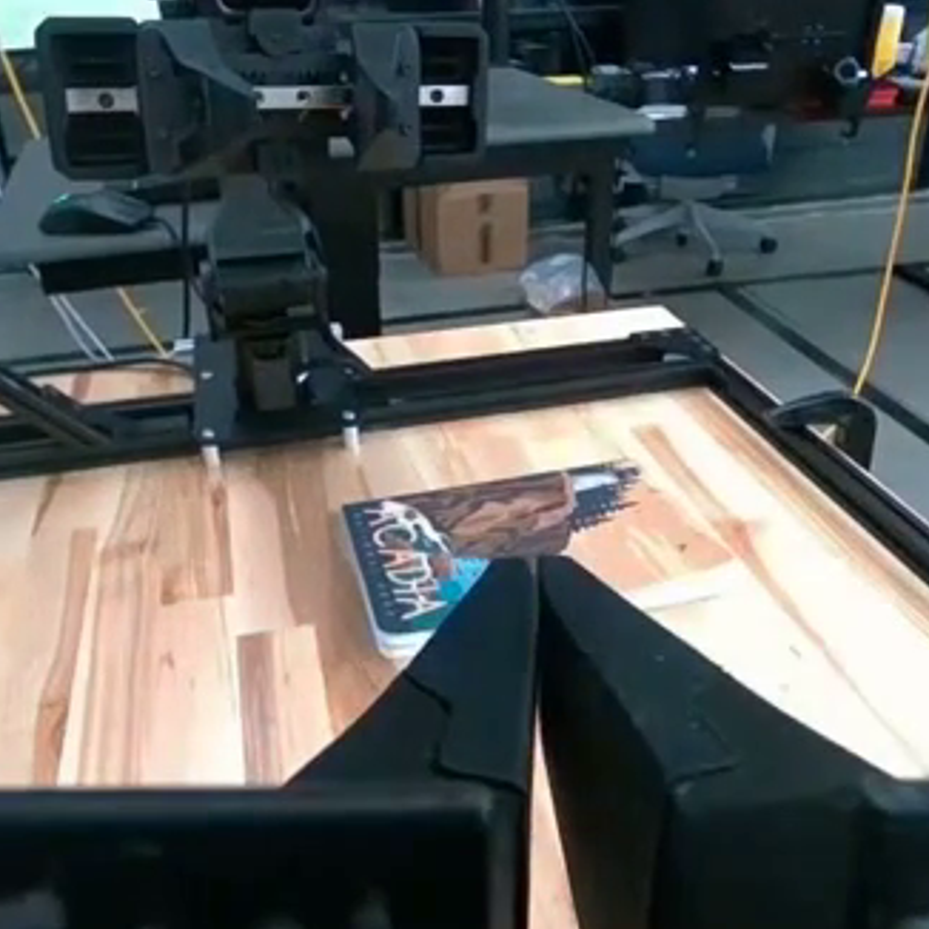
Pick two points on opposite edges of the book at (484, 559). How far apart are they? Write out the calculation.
True span: about 21.7 cm
Endpoints: (360, 583), (688, 520)
Apparent span = sqrt((688 - 360)^2 + (583 - 520)^2) = 334 px
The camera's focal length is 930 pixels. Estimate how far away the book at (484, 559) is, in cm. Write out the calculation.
Depth = focal length * true span / apparent span = 930 * 21.7 / 334 = 60.4 cm
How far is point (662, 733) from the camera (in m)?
0.065
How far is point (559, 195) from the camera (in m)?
3.530
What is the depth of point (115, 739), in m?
0.457
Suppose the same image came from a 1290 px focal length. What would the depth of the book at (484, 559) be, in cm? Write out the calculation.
Depth = focal length * true span / apparent span = 1290 * 21.7 / 334 = 83.8 cm
